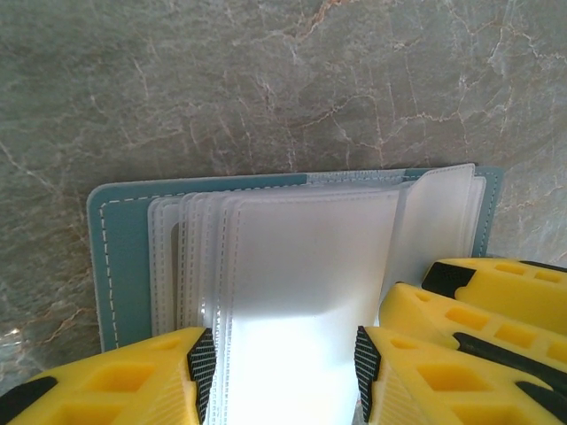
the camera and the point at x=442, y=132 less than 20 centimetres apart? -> yes
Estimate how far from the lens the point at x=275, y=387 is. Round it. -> 11 centimetres
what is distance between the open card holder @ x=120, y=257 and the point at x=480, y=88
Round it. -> 14 centimetres
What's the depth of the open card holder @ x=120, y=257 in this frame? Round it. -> 9 centimetres
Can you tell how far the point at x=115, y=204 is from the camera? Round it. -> 8 centimetres
